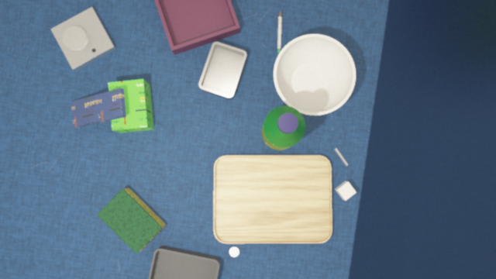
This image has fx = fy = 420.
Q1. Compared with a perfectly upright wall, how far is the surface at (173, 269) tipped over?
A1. about 90°

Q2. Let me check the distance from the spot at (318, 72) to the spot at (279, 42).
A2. about 94 millimeters

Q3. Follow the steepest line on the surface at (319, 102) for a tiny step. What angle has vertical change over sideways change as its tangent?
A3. about 48°

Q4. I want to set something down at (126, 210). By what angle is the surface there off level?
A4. about 0°

